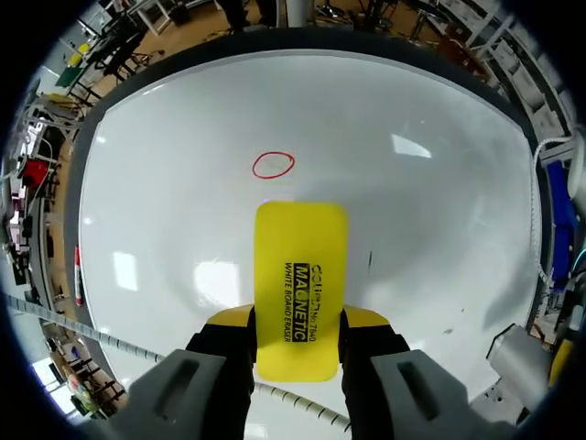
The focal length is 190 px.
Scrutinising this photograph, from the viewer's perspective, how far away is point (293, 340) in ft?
0.279

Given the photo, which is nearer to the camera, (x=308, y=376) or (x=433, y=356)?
(x=308, y=376)

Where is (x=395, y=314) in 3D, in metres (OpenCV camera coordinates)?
(0.090, 0.084, 0.149)

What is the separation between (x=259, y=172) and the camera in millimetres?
158

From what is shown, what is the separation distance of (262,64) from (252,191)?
0.156 metres

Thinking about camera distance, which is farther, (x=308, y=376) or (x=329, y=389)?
(x=329, y=389)

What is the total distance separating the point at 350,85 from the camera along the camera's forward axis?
0.518 feet

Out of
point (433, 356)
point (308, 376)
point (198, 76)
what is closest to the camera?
point (308, 376)

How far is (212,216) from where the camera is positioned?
159 millimetres

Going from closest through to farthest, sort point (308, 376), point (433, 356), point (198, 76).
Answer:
1. point (308, 376)
2. point (433, 356)
3. point (198, 76)

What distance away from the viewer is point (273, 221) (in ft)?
0.308

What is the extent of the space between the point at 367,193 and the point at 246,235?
107mm

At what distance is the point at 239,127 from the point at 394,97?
0.542 feet

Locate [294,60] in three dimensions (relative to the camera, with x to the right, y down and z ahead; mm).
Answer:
(-4, -186, 162)

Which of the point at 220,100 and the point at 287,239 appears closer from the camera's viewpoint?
the point at 287,239

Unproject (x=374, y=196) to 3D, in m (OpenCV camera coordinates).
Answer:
(0.064, -0.023, 0.153)

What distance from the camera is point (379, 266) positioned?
151mm

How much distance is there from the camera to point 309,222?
95 millimetres

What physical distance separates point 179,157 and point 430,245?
26.1 cm

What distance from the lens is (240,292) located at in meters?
0.155

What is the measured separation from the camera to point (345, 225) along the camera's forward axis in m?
0.097

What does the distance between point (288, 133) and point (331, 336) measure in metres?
0.158

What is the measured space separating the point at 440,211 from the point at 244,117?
21.1cm
